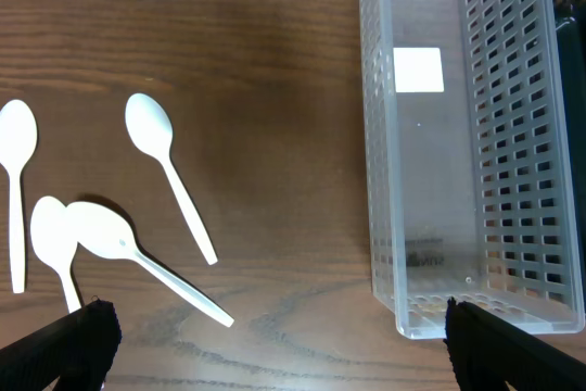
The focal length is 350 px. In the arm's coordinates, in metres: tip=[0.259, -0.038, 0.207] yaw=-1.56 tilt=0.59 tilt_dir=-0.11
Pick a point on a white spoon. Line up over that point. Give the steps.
White spoon: pixel (13, 137)
Where the gripper would land: (257, 265)
Offset right in the picture ≈ -0.216 m
Offset up in the picture ≈ 0.110 m
Picture right, in the arm's axes = (cos(yaw), sin(yaw)) = (cos(-1.56), sin(-1.56)) = (0.011, -1.000)
Picture up, in the arm's axes = (-sin(yaw), cos(yaw)) = (1.000, 0.011)
Move = offset right * picture right + offset up * picture up = -0.216 * (0.011, -1.000) + 0.110 * (1.000, 0.011) = (0.108, 0.217) m
New position = tip + move = (0.259, -0.038) + (0.108, 0.217) = (0.367, 0.179) m
Length of the move = sqrt(0.108^2 + 0.217^2) = 0.242 m
Lined up already (within 0.02 m)? 0.242 >= 0.02, so no
